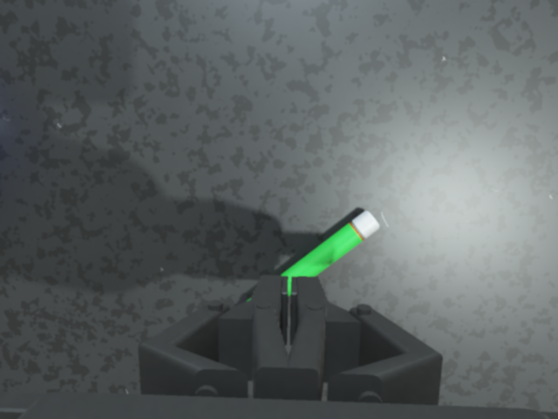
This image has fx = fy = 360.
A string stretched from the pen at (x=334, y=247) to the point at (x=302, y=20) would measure 105 millimeters.
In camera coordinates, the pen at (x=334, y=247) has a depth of 169 millimeters.
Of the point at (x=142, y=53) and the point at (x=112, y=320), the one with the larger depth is the point at (x=112, y=320).
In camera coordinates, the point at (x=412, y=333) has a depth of 186 millimeters.
